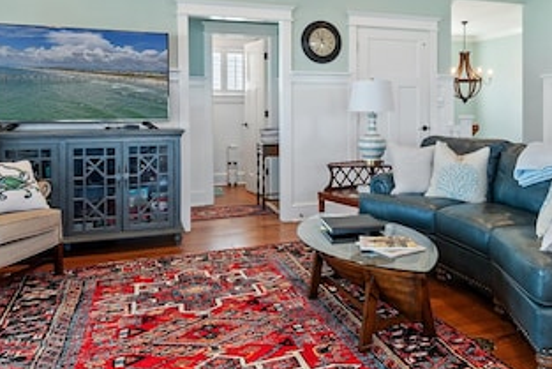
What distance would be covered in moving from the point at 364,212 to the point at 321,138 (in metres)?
1.59

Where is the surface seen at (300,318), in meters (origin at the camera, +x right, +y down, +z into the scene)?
(0.15, 0.71, 2.92)

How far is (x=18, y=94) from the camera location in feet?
14.6

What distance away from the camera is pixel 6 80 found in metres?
4.41

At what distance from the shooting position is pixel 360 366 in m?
2.38

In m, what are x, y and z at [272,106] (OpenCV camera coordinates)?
(-0.02, -1.03, 6.70)

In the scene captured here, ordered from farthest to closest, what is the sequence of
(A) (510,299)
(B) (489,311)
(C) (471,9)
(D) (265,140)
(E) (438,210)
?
1. (C) (471,9)
2. (D) (265,140)
3. (E) (438,210)
4. (B) (489,311)
5. (A) (510,299)

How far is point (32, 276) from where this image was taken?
3.94 meters

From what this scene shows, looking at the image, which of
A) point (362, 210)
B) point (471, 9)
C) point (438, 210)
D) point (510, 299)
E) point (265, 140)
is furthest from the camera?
point (471, 9)

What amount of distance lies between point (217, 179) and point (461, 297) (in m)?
5.16

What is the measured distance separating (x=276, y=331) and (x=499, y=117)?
28.2ft

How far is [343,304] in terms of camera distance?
10.1 ft

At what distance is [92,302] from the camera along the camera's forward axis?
3350mm

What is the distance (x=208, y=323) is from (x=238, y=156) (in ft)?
16.8

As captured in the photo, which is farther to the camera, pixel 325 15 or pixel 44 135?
pixel 325 15

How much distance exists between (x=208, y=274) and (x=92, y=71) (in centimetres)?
212

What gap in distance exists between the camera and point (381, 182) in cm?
423

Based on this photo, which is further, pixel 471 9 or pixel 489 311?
pixel 471 9

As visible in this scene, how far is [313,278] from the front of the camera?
3198 mm

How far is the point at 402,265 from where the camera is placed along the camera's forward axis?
2425mm

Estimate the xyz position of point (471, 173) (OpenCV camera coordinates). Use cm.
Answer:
(146, -8, 368)

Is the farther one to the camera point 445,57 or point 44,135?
point 445,57

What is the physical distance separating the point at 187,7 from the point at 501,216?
3.43m
